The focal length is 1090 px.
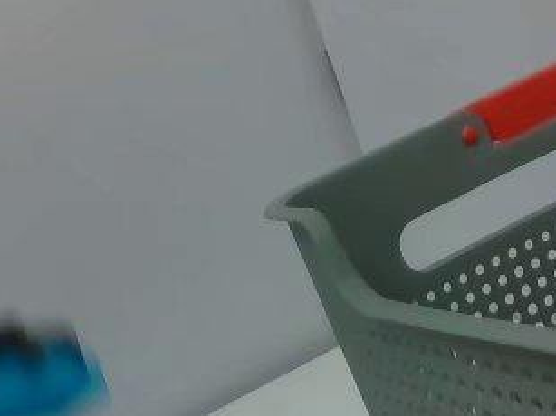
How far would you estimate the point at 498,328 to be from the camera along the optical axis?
0.330 m

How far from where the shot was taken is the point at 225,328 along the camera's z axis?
886 mm

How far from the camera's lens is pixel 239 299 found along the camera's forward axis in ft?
2.916

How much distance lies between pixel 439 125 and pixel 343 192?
65mm

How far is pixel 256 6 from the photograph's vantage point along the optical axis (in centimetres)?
87.9

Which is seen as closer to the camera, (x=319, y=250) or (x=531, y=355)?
(x=531, y=355)

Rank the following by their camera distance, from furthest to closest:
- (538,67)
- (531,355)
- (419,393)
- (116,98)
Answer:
1. (116,98)
2. (538,67)
3. (419,393)
4. (531,355)

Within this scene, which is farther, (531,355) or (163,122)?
(163,122)

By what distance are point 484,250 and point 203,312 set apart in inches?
14.94

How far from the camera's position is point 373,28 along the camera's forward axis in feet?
2.736

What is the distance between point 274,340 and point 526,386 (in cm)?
57.5

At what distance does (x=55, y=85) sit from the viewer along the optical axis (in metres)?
0.825

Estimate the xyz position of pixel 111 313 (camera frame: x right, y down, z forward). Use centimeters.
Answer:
(-13.0, 8.3, 85.1)

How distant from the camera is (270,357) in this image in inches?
35.49

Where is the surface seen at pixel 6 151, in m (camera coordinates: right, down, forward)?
(-0.202, -0.042, 0.815)

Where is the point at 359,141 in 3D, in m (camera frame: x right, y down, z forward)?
(0.067, -0.054, 0.917)

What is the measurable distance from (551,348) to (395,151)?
0.225 m

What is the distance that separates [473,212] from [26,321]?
34.7cm

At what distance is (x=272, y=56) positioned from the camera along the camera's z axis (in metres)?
0.887

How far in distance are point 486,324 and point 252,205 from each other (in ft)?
1.836

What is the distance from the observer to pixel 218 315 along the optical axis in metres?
0.883

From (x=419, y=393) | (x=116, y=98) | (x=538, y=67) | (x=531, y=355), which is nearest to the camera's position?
(x=531, y=355)

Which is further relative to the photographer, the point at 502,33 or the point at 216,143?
the point at 216,143
